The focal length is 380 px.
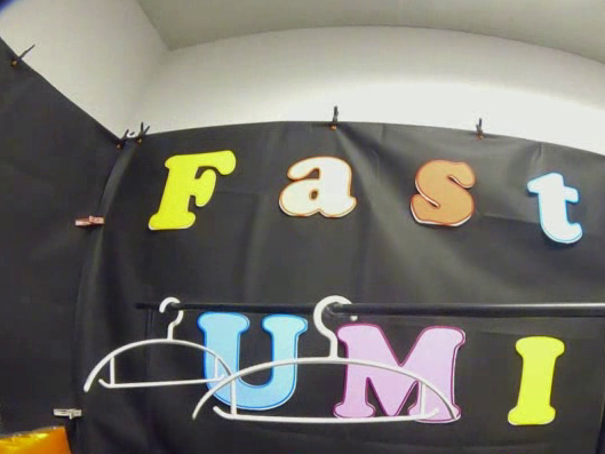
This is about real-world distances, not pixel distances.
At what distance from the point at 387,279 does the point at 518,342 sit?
426 mm

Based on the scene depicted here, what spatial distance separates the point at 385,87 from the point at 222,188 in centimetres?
92.1

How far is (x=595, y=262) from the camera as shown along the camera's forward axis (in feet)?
2.874

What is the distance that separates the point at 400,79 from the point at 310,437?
5.438 feet

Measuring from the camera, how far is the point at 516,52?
1.586 meters

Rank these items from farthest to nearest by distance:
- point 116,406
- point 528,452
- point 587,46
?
point 587,46
point 116,406
point 528,452

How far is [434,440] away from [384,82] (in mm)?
1621

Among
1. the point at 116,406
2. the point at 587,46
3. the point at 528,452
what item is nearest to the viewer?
the point at 528,452

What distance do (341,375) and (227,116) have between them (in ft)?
4.417

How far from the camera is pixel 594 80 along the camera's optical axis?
1.439 m

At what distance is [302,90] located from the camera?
162.2 centimetres

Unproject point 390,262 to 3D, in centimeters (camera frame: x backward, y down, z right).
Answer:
(-98.7, 10.9, 24.2)

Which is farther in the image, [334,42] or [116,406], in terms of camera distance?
[334,42]

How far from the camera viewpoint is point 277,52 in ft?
5.880

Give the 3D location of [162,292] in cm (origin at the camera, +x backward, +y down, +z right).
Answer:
(-107.5, 20.2, -44.2)

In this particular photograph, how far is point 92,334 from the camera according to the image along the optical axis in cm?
101.1

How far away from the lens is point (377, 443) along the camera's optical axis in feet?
2.568

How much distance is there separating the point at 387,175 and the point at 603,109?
1353 millimetres

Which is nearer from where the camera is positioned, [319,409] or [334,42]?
[319,409]

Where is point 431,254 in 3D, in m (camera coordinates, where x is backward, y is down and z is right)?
(-0.978, 0.082, 0.359)

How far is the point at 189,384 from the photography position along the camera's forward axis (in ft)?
3.116

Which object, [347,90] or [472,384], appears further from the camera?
[347,90]

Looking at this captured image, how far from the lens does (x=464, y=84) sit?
4.944ft
